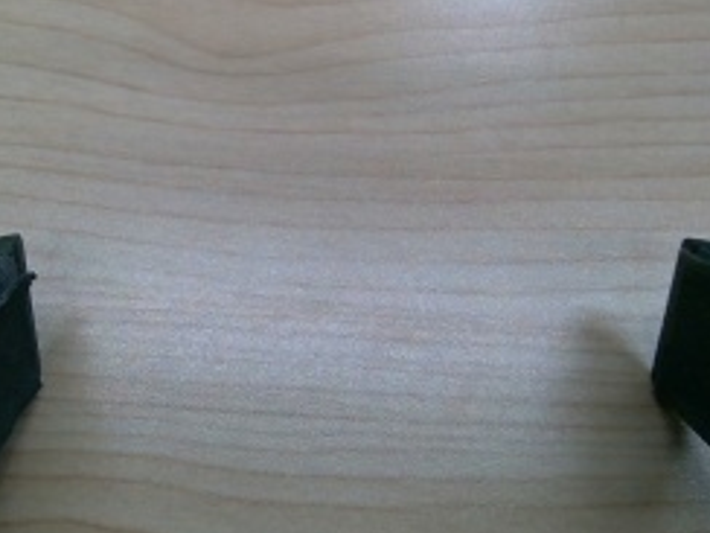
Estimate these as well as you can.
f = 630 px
> Find the distance between pixel (522,231) and the camera. (in millimeters)
Along the camera's viewing axis, pixel (522,231) is 110 millimeters out.
> Find the distance between pixel (574,103) and the camera. (in millimeters)
Along the camera's viewing axis, pixel (574,103) is 122 millimeters out.
> Find the distance between the table @ (318,77) and the camera. (in millimeters)
Along the camera's viewing axis, the table @ (318,77) is 118 millimeters out.
> Find the distance between pixel (228,511) and the camera. (in millimeters)
Along the camera's viewing axis, pixel (228,511) is 88 millimeters out.
> Find the distance between pixel (435,415) and the camera. (in millimeters)
Along the camera's viewing axis, pixel (435,415) is 96 millimeters out.
